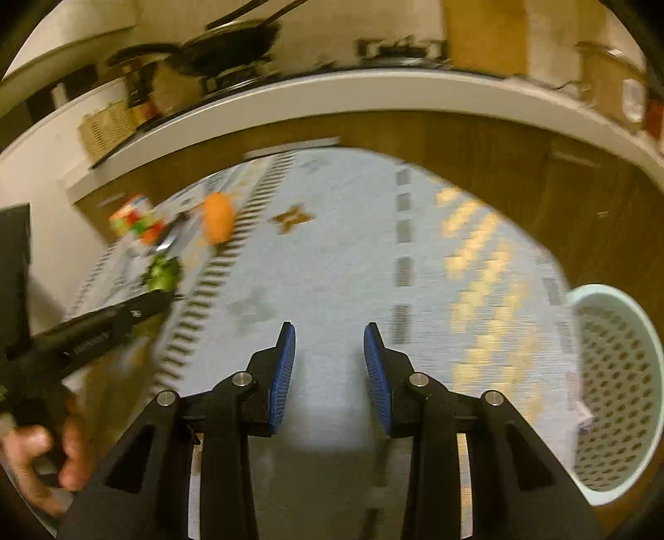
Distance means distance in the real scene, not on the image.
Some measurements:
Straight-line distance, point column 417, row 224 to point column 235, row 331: 16.3 centimetres.
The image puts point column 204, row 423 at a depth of 5.5 centimetres.
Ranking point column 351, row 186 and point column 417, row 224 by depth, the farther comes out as point column 351, row 186.
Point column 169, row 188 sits 41.9 centimetres from the camera.
